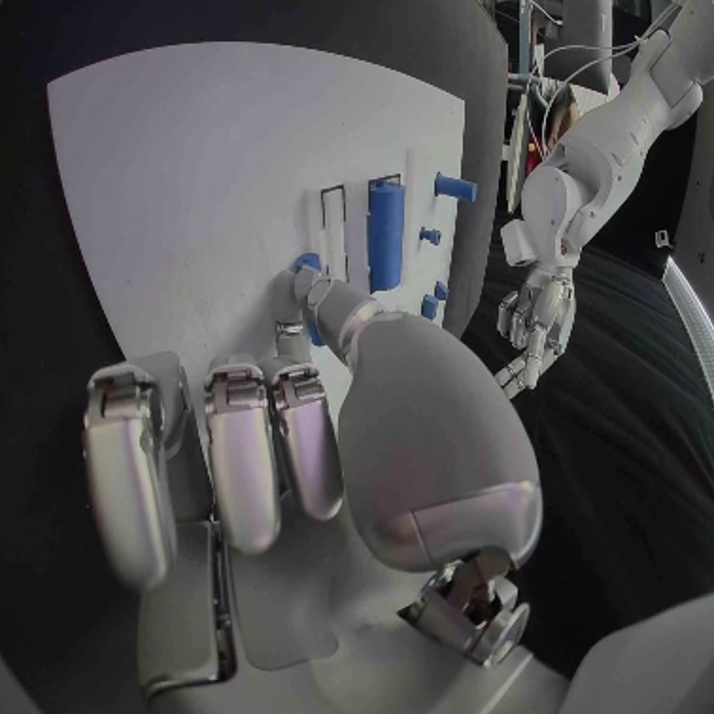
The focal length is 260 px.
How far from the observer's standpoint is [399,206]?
0.172 m

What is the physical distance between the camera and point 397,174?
0.200 meters

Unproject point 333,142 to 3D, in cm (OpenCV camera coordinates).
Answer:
(-1.5, -11.1, 14.1)

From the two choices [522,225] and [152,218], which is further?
[522,225]

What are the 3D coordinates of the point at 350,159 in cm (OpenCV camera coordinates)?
(-0.4, -11.1, 15.7)

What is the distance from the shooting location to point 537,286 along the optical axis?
0.990ft

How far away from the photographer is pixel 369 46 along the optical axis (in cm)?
13.2

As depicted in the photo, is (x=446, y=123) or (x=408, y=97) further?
(x=446, y=123)

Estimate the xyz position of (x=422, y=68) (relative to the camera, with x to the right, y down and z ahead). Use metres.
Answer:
(0.068, -0.230, 0.184)

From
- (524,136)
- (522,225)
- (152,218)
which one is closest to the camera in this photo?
(152,218)

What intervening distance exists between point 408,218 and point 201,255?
19.9cm

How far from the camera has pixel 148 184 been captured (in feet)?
0.247

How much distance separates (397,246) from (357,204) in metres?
0.040

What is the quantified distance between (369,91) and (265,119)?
0.092 m

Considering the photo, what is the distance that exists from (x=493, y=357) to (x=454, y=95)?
85.3cm

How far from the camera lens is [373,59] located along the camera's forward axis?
0.457ft

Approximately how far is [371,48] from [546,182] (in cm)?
25.6

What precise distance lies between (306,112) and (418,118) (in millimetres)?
139

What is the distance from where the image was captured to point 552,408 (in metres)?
0.791

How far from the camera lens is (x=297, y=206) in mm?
140

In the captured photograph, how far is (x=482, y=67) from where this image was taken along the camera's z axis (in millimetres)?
285

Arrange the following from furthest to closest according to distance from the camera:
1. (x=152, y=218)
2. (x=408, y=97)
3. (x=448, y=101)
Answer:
1. (x=448, y=101)
2. (x=408, y=97)
3. (x=152, y=218)

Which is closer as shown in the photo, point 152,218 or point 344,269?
point 152,218
